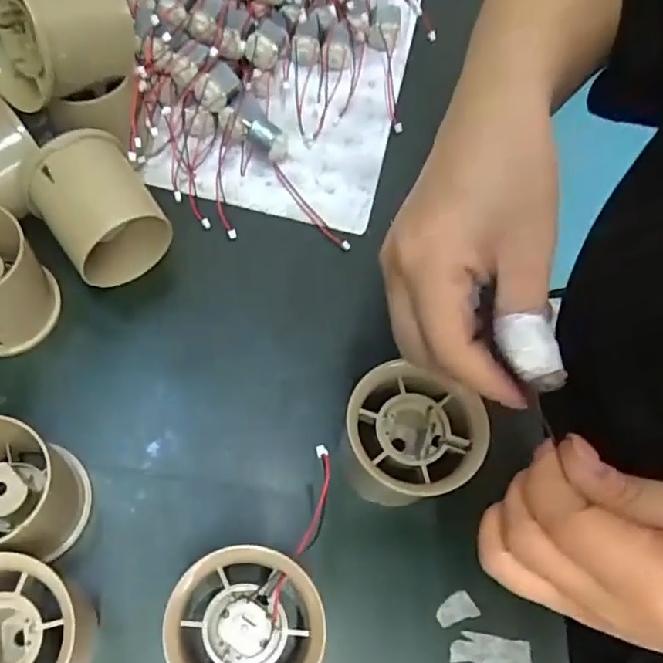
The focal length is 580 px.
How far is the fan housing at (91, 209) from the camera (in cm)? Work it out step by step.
Endpoints: (50, 140), (143, 275)
Real span ≈ 7.9 cm
Span in the image = √((143 - 50)² + (275 - 140)²) = 164 px
Distance from the camera = focal length × real span / span in the image = 580 × 7.9 / 164 = 27.9 cm
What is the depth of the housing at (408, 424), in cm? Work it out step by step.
Endpoints: (344, 433), (490, 433)
Real span ≈ 6.4 cm
Span in the image = 490 - 344 = 146 px
Distance from the camera = focal length × real span / span in the image = 580 × 6.4 / 146 = 25.4 cm
